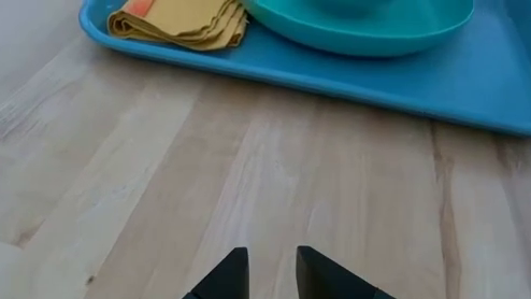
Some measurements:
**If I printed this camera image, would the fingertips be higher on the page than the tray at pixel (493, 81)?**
No.

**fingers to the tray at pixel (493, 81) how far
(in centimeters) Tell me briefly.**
The distance separating the tray at pixel (493, 81) from the fingertips is 33.4 centimeters.

